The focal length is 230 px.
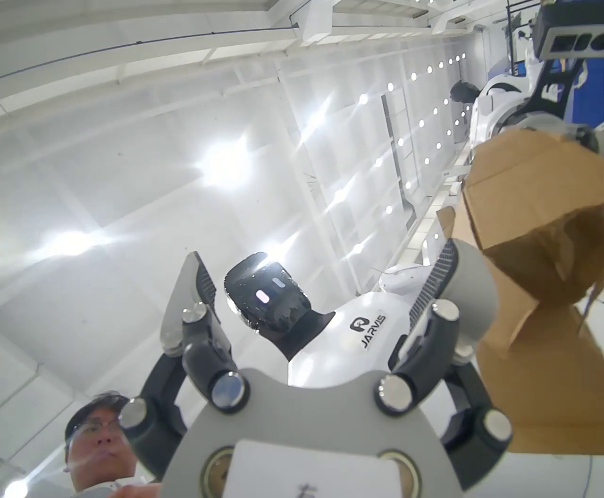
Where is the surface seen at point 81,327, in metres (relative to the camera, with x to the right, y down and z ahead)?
(-3.301, 1.314, 3.036)

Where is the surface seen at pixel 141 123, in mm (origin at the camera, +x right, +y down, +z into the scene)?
(-2466, -1688, 3216)

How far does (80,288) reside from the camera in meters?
3.032

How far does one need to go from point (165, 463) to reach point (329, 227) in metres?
4.893

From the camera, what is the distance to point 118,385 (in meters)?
3.261

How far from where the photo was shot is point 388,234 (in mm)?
6036

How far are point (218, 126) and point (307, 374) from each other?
425.0 centimetres

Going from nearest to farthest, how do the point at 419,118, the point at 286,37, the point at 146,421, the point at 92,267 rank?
1. the point at 146,421
2. the point at 92,267
3. the point at 286,37
4. the point at 419,118

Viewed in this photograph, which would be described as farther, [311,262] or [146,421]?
[311,262]

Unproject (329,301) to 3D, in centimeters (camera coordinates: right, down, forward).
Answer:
(51.2, 138.9, 495.9)

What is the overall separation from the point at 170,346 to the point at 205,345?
0.020 metres

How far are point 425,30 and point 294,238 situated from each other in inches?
275.79

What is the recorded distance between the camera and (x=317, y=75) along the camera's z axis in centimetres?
476.7

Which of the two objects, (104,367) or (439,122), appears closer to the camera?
(104,367)

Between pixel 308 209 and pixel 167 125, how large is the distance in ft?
9.156

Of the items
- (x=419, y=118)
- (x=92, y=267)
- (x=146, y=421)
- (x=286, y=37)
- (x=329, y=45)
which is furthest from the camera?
(x=419, y=118)

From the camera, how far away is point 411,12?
19.055ft

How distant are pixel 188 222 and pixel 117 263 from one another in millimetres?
1163

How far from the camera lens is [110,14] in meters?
2.528

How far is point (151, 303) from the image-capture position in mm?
3487

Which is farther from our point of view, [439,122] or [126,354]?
[439,122]

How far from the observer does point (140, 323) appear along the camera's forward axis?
342.1cm

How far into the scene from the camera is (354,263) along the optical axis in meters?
5.433
